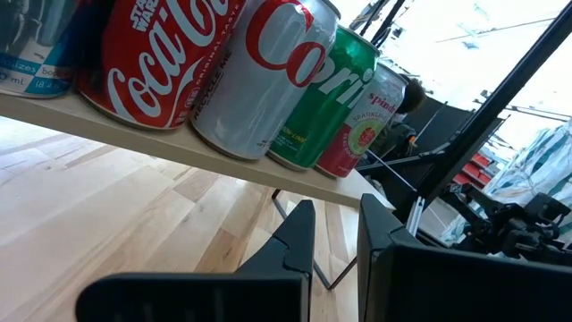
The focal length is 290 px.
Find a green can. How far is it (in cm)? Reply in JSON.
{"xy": [340, 81], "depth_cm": 23.2}
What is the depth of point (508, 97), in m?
0.695
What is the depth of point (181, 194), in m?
0.401
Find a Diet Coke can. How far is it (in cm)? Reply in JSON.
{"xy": [281, 44], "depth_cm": 18.3}
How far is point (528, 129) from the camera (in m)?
4.044
